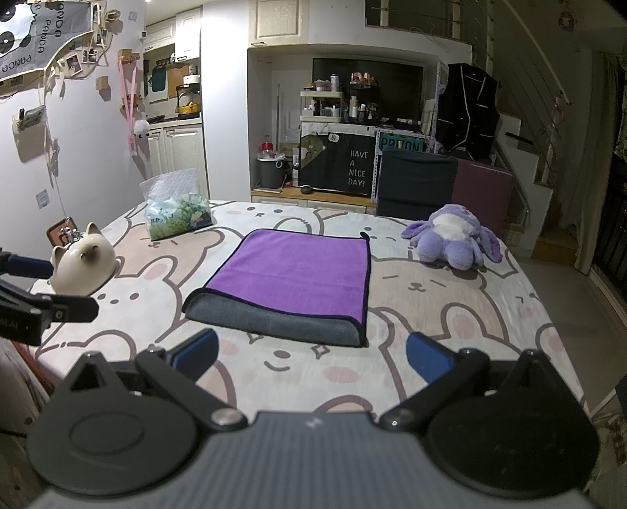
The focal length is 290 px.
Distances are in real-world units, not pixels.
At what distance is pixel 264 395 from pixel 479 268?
549 millimetres

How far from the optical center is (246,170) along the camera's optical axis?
237.5 cm

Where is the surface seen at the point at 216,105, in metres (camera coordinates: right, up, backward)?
(-0.808, 1.340, -2.081)

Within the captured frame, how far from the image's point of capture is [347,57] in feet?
6.685

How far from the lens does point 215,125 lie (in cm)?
218.7

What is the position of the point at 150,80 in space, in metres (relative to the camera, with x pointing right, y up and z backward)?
(-1.870, 2.127, -2.455)

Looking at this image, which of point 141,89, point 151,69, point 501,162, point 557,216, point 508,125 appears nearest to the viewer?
point 141,89

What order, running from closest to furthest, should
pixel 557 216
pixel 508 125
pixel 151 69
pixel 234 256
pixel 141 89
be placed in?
pixel 234 256
pixel 141 89
pixel 508 125
pixel 557 216
pixel 151 69

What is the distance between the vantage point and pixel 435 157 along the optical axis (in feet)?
4.102

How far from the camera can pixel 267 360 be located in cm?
39.8

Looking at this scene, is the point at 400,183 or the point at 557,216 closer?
the point at 400,183

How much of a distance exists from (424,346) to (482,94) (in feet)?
7.390

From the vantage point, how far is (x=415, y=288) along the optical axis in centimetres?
54.5

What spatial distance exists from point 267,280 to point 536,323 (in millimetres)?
547

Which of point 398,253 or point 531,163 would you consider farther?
point 531,163

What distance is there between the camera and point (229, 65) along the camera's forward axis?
186.1cm

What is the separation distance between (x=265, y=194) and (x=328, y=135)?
74.9 centimetres

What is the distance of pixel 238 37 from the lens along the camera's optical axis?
5.616ft

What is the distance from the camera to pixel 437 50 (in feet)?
4.897

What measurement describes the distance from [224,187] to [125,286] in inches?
85.11

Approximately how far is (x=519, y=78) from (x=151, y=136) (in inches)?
129.80

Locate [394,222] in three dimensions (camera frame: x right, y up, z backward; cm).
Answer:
(22.8, 12.3, -79.9)

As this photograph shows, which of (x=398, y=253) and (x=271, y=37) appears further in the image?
(x=271, y=37)
